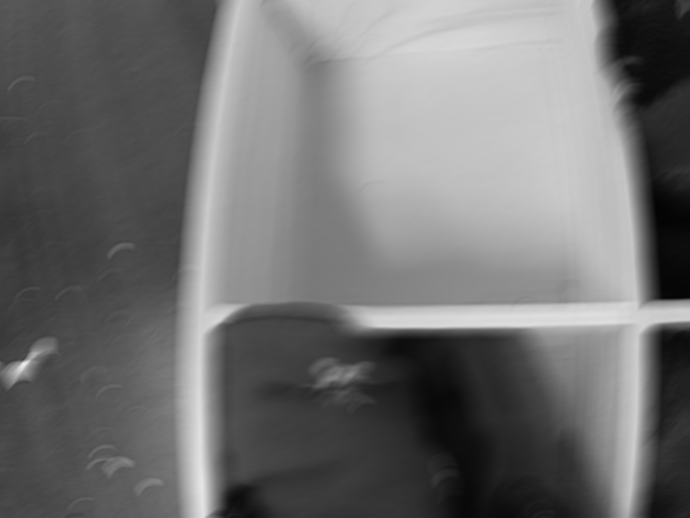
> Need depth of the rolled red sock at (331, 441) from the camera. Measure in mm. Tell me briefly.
Estimated at 76 millimeters.
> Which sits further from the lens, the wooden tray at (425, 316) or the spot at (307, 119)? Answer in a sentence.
The spot at (307, 119) lies farther out.
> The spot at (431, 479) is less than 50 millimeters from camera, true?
Nope
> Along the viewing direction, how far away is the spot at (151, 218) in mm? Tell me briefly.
157 millimeters, roughly.
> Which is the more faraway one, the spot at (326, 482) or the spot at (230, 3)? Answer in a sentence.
The spot at (230, 3) is the more distant one.
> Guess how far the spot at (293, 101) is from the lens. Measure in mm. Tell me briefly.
Roughly 136 millimeters.
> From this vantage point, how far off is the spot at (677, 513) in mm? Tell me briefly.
About 63 millimeters from the camera.
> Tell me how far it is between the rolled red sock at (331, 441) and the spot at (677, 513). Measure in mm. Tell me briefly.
About 71 millimeters, straight-line.
